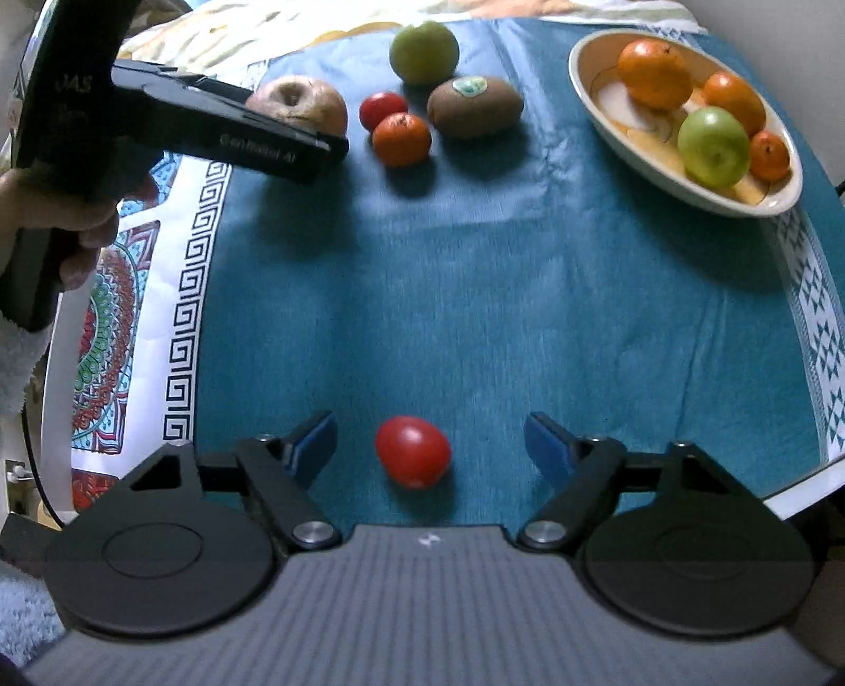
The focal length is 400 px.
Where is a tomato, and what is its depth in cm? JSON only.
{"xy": [413, 450], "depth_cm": 16.6}
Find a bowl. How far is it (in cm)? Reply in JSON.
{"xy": [597, 113], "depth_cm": 20.3}
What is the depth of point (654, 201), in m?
0.216
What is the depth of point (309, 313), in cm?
21.8
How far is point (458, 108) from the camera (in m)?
0.219
